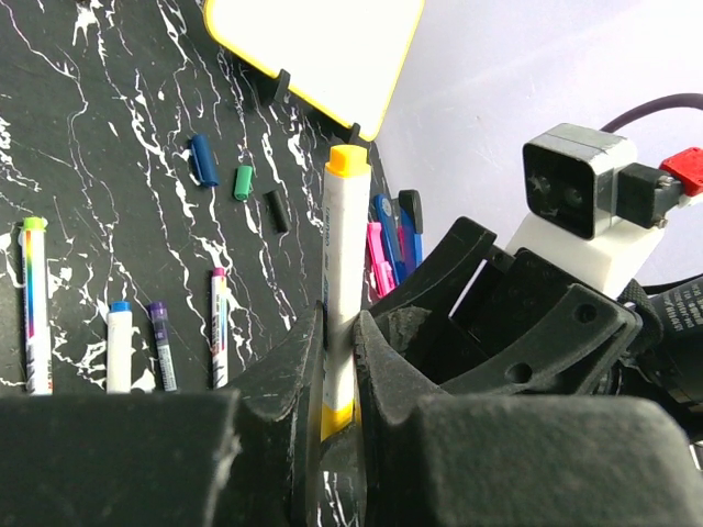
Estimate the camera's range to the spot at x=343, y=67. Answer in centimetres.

That's 49.3 cm.

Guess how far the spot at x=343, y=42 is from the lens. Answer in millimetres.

480 mm, roughly.

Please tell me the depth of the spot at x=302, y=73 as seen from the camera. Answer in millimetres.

Depth: 446 mm.

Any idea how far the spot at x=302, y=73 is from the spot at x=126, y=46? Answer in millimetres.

approx 182 mm

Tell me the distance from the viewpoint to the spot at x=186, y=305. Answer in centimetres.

Depth: 30.7 cm.

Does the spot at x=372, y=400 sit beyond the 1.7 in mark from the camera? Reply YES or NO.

YES

